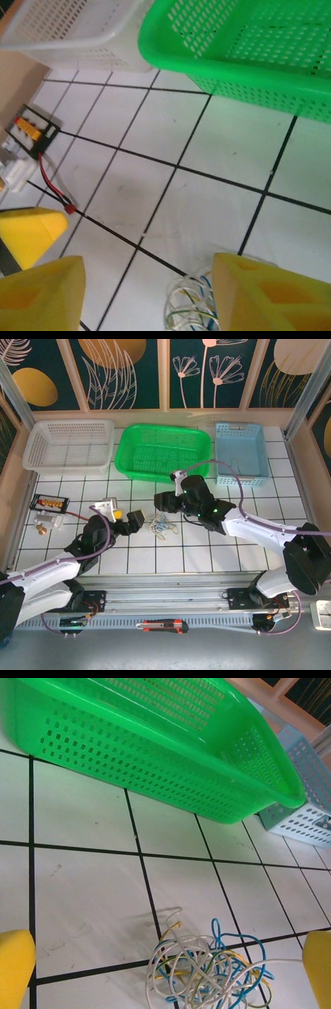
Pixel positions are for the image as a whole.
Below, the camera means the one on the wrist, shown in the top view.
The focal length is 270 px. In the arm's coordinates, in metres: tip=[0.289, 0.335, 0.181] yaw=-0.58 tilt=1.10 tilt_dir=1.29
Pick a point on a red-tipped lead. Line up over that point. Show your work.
Red-tipped lead: at (67, 207)
Going straight down, the gripper lands at: (254, 306)
Offset right in the picture ≈ -0.211 m
Offset up in the picture ≈ 0.128 m
Picture right, in the arm's axes = (cos(yaw), sin(yaw)) = (cos(-0.58), sin(-0.58)) = (0.836, -0.548)
Picture up, in the arm's axes = (-sin(yaw), cos(yaw)) = (0.548, 0.836)
Move = offset right × picture right + offset up × picture up = -0.211 × (0.836, -0.548) + 0.128 × (0.548, 0.836) = (-0.106, 0.223) m
Target = tip + move = (0.289, 0.335) + (-0.106, 0.223) = (0.183, 0.558) m
Length of the move = √((-0.106)² + 0.223²) = 0.247 m
Lined up before the move (within 0.02 m)? 0.247 ≥ 0.02, so no
